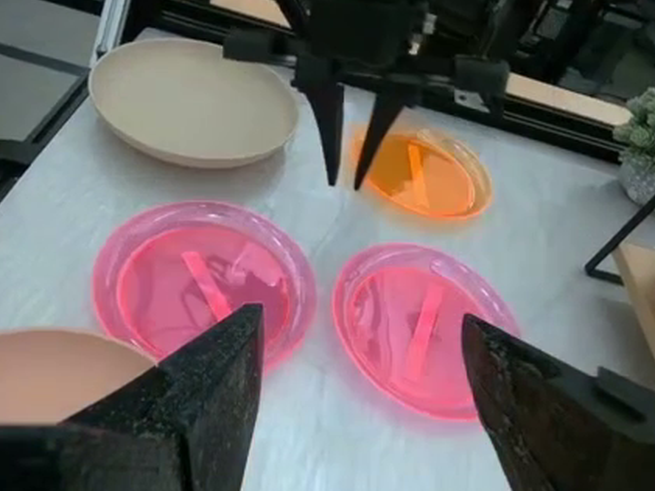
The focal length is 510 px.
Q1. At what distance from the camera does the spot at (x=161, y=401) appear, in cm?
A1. 6.5 centimetres

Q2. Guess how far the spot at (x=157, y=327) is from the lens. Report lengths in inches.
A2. 13.0 inches

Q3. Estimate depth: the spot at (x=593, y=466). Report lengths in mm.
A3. 65 millimetres

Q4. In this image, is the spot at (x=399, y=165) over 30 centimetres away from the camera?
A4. Yes

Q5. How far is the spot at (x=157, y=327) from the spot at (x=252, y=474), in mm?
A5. 112 millimetres

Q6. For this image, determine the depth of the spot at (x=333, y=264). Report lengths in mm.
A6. 414 millimetres

